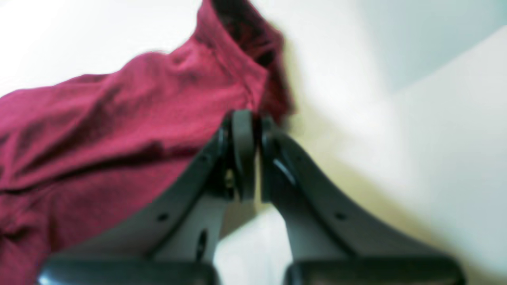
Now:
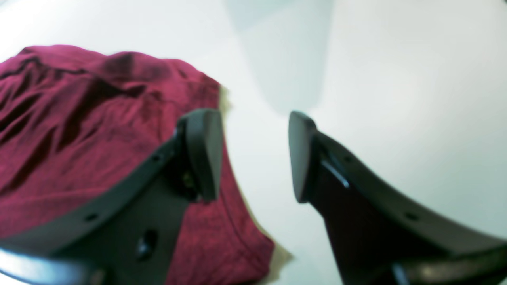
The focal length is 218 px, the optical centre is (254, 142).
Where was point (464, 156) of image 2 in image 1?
out of view
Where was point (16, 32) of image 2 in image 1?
[14, 68]
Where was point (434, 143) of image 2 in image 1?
out of view
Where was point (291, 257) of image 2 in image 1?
out of view
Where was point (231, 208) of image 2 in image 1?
out of view
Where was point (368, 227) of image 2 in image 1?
on the gripper
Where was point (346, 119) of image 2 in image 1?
out of view
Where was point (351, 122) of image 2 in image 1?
out of view
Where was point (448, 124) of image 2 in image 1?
out of view
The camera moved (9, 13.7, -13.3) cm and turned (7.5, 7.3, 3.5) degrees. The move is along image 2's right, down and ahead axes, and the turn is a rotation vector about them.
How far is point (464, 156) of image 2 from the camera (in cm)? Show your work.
In image 1: out of view, so can't triangulate
Estimated depth ≈ 20.3 cm
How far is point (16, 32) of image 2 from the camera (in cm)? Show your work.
In image 1: (14, 68)
Lens distortion: too large to triangulate
Estimated depth ≈ 32.6 cm
